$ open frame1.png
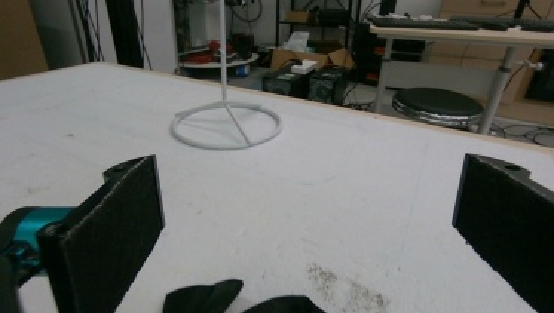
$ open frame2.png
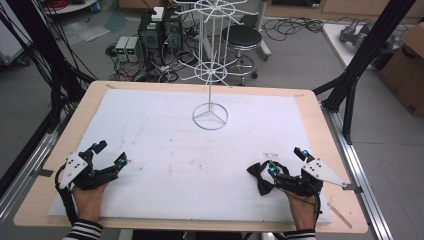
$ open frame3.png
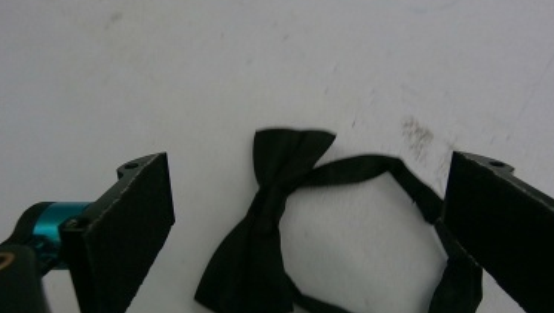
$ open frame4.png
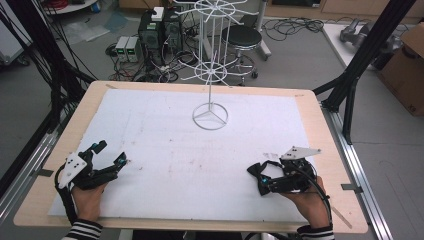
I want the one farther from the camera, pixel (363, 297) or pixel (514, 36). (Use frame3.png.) pixel (514, 36)
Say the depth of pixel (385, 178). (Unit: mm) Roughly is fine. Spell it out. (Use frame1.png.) three hundred five millimetres
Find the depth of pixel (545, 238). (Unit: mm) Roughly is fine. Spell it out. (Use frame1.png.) sixty-seven millimetres
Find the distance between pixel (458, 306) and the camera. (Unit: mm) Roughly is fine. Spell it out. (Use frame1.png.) one hundred eighty-seven millimetres
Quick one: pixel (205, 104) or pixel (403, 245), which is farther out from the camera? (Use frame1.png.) pixel (205, 104)
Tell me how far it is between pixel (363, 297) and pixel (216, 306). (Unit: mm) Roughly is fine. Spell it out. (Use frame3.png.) sixty-seven millimetres
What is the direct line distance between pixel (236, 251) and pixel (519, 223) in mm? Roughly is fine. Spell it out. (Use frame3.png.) one hundred ten millimetres
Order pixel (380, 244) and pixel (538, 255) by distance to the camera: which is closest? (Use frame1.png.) pixel (538, 255)
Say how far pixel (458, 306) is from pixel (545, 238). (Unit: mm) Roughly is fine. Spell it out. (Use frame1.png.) one hundred forty-seven millimetres
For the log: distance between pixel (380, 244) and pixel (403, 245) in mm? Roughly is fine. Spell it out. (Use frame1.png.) fifteen millimetres
